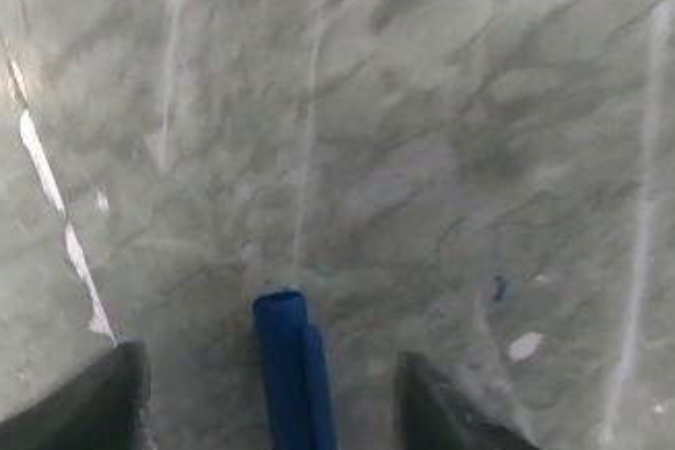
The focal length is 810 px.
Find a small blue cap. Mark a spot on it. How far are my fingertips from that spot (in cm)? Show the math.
Where the fingertips would meet: pixel (272, 367), depth ≈ 14.9 cm
Small blue cap: pixel (296, 391), depth ≈ 16.5 cm
Forward = object depth - fingertip depth = 16.5 - 14.9 = 1.6 cm
Right of the fingertips ≈ 0.4 cm
Down from the fingertips ≈ 0.7 cm
Distance = √(forward² + right² + down²) = √(1.6² + 0.4² + 0.7²) = 1.8 cm
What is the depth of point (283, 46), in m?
0.163
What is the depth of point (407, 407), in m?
0.158
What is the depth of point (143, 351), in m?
0.167
